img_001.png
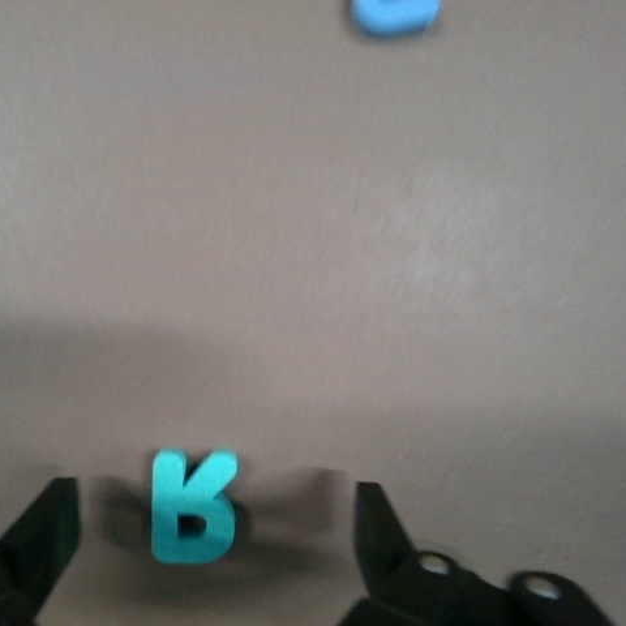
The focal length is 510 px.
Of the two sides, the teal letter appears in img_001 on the left.
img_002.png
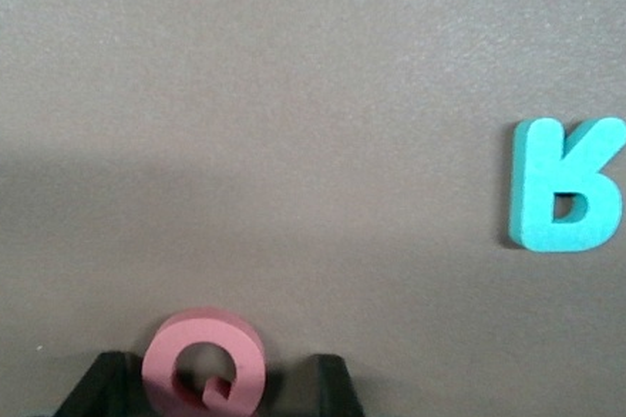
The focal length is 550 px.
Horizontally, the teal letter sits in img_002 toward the right.
